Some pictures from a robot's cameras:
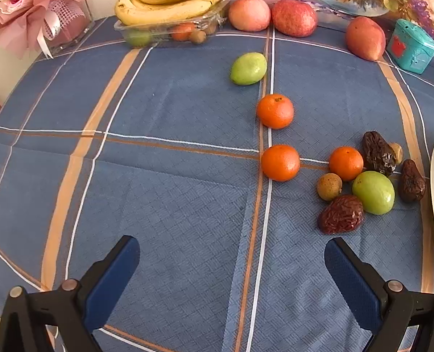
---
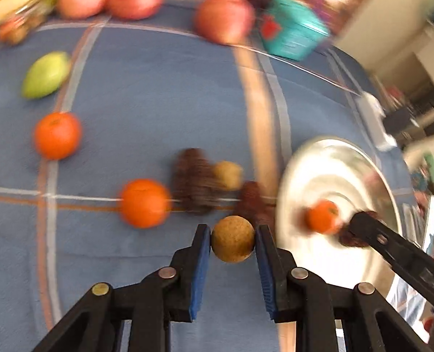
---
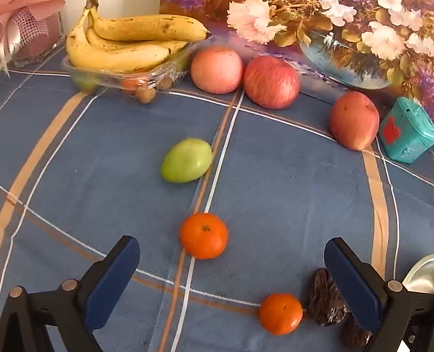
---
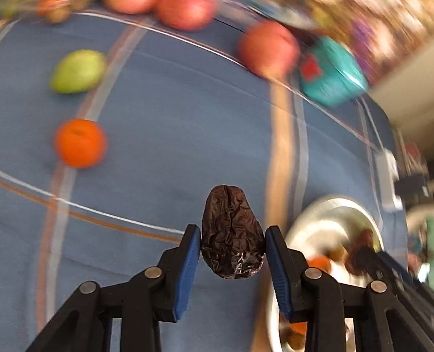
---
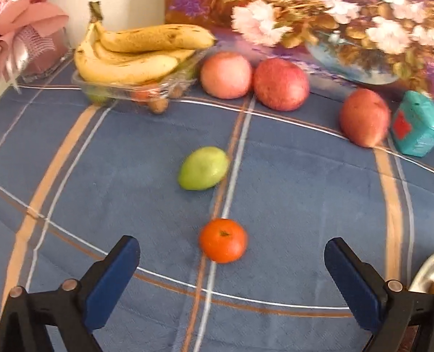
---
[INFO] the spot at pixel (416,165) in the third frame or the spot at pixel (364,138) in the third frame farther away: the spot at pixel (416,165) in the third frame
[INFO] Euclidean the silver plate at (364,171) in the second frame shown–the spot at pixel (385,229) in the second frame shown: 174 mm
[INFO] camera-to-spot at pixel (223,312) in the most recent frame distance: 172 mm
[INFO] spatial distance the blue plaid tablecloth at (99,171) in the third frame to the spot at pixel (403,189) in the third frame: 406 mm
